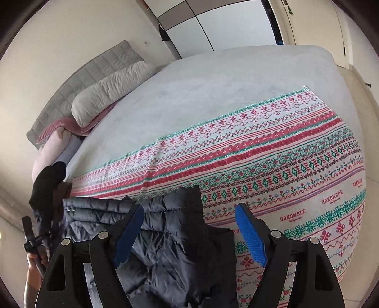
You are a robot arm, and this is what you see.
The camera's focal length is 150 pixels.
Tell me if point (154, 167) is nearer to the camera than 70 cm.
Yes
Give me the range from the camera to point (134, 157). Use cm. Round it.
43
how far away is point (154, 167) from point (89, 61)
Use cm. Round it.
182
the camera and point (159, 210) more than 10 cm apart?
Yes
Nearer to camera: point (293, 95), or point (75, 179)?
point (293, 95)
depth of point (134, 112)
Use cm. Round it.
71
